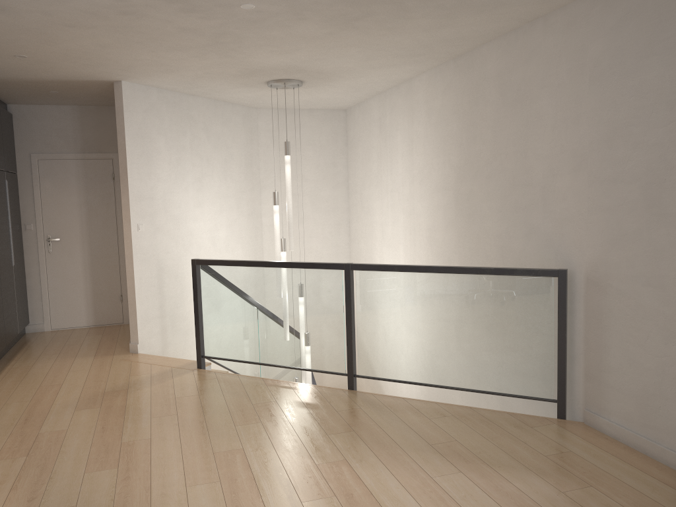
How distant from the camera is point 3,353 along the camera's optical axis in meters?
5.99

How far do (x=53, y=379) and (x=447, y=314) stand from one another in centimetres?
348

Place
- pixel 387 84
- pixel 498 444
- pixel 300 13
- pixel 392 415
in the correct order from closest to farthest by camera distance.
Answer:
1. pixel 498 444
2. pixel 300 13
3. pixel 392 415
4. pixel 387 84

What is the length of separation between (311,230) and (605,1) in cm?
510

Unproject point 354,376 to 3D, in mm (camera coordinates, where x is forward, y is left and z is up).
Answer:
(4601, -127, -968)

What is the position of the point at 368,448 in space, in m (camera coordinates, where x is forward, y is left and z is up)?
(3.53, -0.18, -1.18)

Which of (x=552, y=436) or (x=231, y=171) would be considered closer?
(x=552, y=436)

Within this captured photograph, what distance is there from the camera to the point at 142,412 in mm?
4260

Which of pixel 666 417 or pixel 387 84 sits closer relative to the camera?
pixel 666 417

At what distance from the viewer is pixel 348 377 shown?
461 cm

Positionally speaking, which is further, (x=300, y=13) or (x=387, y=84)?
(x=387, y=84)

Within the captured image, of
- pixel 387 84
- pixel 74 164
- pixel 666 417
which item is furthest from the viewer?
pixel 74 164

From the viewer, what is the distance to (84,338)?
664 centimetres

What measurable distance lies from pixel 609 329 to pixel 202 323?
337 cm

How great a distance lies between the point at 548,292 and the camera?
3.87m

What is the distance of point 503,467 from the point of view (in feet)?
10.6

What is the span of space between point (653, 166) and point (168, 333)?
4.89 meters

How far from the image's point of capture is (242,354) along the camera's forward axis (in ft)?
16.7

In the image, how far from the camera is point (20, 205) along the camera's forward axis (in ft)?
22.7

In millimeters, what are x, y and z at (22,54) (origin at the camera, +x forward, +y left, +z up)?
(4578, 2470, 1557)

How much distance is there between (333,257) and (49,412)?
14.7 ft

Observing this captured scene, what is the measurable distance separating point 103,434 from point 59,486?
0.71 meters

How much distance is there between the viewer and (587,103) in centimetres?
364
